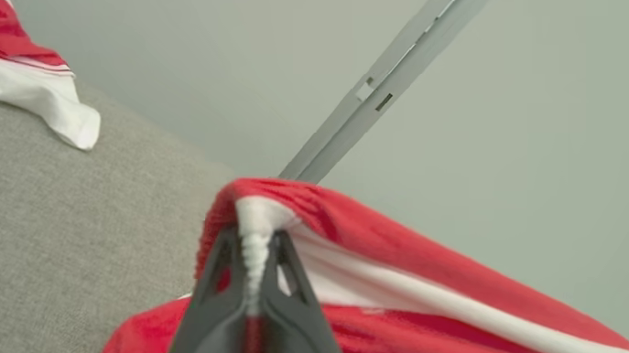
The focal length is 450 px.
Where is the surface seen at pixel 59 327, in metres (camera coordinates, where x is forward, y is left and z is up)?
(0.178, 0.113, -0.067)

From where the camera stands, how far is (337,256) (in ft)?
0.368

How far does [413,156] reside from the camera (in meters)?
0.831

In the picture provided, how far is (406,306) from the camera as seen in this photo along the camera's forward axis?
0.424ft

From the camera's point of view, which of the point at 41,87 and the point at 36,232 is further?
the point at 41,87

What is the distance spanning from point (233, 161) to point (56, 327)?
59.3cm

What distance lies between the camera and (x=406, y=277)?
12.4 cm

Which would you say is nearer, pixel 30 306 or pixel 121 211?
pixel 30 306

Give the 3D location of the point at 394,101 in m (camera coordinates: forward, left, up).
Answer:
(0.777, -0.126, 0.121)

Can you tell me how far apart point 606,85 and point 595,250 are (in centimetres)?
35.8

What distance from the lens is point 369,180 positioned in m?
0.841

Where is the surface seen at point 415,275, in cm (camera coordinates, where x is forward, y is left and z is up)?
(12.6, -2.7, -2.7)

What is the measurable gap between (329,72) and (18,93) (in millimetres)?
516

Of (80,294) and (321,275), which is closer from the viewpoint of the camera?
(321,275)

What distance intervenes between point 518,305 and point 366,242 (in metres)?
0.075

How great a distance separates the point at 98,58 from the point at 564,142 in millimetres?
795

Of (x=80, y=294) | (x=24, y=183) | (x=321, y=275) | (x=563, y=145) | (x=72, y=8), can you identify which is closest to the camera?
(x=321, y=275)

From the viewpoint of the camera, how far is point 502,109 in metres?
0.817

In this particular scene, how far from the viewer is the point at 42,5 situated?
59.3 cm

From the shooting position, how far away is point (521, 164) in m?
0.874

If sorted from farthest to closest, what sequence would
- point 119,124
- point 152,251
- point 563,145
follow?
point 563,145 > point 119,124 > point 152,251

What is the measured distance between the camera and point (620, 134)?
878 millimetres

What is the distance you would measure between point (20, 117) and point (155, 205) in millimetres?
105
